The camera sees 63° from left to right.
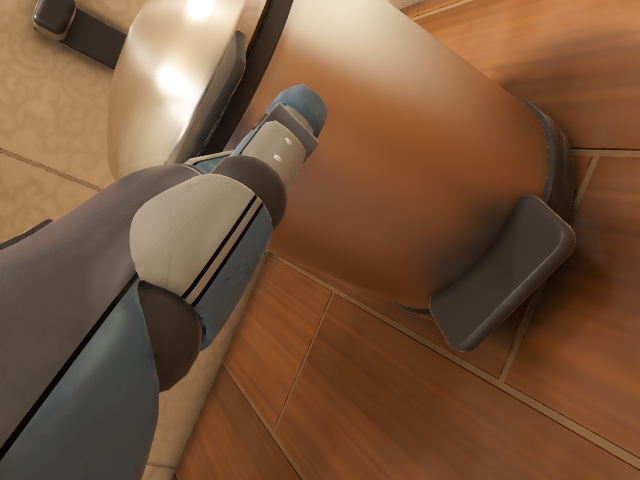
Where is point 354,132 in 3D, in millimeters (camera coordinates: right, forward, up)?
(16, 248, 51)

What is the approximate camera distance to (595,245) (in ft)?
0.982

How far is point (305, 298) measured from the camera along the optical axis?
0.557 meters

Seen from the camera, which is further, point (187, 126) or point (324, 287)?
point (324, 287)

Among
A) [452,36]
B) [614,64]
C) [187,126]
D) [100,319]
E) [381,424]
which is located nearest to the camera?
[100,319]

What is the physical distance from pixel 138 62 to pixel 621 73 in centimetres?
28.7

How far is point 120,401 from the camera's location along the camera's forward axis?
2.60 inches

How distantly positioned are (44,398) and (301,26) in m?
0.206

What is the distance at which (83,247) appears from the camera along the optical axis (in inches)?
3.02

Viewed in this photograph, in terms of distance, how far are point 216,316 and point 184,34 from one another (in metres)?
0.168

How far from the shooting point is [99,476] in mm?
62

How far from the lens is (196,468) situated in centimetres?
62.9

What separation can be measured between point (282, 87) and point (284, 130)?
0.112m

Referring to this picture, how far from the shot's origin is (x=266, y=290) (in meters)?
0.646

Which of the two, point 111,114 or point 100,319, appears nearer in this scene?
point 100,319

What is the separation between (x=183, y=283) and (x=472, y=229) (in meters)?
0.239

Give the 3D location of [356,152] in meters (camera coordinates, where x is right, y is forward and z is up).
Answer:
(0.018, 0.252, 0.042)

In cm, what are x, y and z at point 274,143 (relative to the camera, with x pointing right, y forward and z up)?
(-1.0, 11.9, 2.2)

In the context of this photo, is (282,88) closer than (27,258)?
No

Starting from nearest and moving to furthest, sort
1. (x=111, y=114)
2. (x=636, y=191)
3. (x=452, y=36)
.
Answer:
(x=111, y=114) → (x=636, y=191) → (x=452, y=36)

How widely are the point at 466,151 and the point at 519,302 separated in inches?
3.41

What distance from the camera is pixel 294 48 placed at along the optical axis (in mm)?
228

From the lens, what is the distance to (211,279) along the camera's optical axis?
0.086 metres
